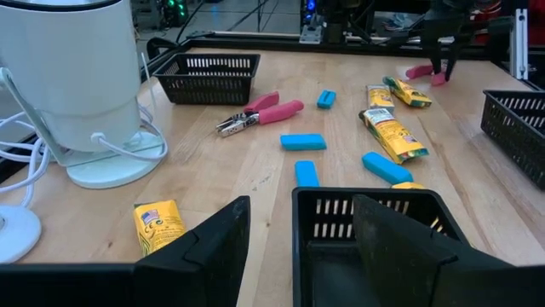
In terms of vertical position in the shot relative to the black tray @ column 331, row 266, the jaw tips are further up.
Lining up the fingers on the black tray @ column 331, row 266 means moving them 37 mm to the right and 107 mm down.
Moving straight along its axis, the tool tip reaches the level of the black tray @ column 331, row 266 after 86 mm.
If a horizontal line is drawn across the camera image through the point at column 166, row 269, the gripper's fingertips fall above it.
